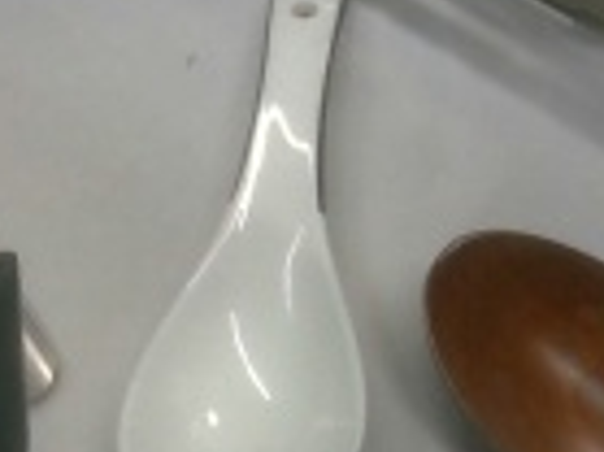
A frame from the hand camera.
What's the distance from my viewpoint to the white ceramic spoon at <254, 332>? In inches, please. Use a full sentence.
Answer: The white ceramic spoon at <254, 332> lies at roughly 6.8 inches from the camera.
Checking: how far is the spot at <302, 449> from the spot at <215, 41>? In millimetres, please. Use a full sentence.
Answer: A straight line from the spot at <302, 449> to the spot at <215, 41> would be 103 millimetres long.
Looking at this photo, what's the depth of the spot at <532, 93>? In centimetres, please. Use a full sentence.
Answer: Measured from the camera, the spot at <532, 93> is 20.8 centimetres away.
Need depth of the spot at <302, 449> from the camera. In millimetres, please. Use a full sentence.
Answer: The distance from the camera to the spot at <302, 449> is 158 millimetres.
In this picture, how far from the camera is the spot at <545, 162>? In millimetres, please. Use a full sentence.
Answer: The spot at <545, 162> appears at a camera distance of 200 millimetres.
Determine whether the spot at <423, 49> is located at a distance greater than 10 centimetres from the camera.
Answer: Yes.
